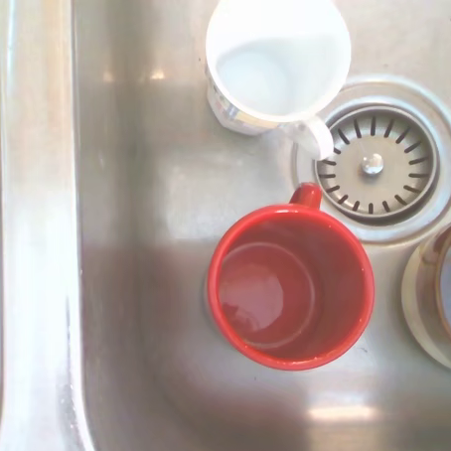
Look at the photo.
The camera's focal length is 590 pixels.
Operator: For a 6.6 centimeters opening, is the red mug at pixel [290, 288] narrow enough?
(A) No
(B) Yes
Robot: (A)
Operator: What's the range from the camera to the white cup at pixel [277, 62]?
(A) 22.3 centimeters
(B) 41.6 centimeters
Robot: (B)
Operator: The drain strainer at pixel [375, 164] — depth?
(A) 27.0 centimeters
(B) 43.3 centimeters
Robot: (B)
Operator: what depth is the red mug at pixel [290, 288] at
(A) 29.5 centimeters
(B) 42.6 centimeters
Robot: (B)
